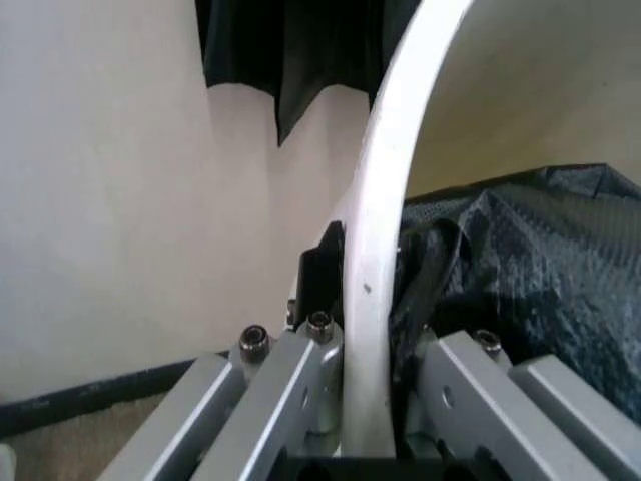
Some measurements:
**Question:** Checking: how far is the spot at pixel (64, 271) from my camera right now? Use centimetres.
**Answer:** About 35.0 centimetres from the camera.

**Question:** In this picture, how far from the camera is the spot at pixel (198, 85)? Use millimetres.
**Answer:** 283 millimetres from the camera.

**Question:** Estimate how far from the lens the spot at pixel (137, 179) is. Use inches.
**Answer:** I'd say 12.4 inches.

